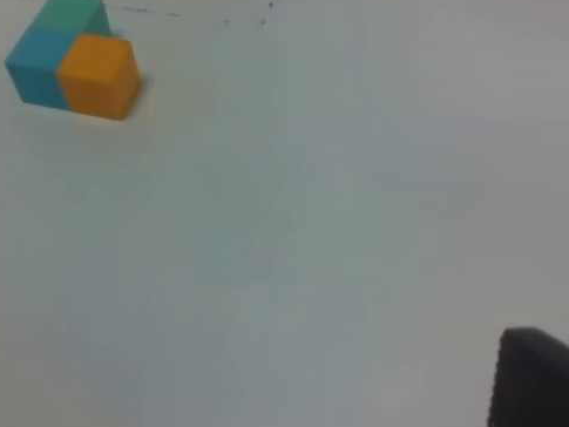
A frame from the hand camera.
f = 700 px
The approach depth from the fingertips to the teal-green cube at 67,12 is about 403 millimetres.
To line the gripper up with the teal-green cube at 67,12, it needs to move 89 millimetres to the left.
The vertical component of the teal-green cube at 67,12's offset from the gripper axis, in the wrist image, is 4 millimetres up.
